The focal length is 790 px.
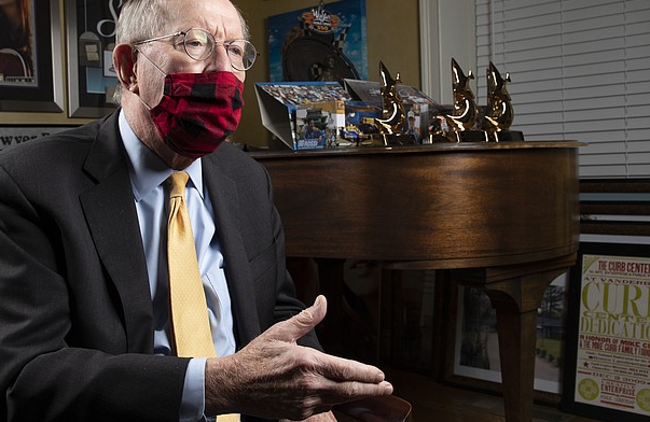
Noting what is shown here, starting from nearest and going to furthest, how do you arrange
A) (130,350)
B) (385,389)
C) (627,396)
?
(385,389), (130,350), (627,396)

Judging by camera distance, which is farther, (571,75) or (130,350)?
(571,75)

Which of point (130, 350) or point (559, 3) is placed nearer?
point (130, 350)

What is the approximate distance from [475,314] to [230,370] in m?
2.47

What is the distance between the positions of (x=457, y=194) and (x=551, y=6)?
176 cm

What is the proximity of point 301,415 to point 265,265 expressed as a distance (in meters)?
0.49

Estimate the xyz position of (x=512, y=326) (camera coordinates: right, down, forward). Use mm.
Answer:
(546, 337, 2302)

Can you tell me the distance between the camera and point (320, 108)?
8.10ft

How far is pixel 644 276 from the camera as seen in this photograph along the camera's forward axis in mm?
2952

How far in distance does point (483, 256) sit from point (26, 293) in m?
1.30

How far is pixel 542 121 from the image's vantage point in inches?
140

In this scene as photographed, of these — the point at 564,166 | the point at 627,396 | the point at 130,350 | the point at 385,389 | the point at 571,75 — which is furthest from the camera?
the point at 571,75

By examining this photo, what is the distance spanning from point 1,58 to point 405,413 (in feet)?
9.55

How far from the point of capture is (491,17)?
3.68 m

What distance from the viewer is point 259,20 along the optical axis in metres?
4.30

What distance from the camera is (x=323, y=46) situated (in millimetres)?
3941

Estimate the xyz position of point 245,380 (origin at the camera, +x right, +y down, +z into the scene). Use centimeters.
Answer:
(-11, 23, 106)

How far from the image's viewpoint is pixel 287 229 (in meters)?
2.30

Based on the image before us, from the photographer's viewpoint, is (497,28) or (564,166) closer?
(564,166)

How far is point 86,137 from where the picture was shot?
54.1 inches

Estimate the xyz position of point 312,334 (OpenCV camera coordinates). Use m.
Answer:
(-0.03, 0.24, 1.54)

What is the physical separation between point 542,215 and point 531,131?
4.86 ft

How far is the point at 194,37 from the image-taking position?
4.57 ft
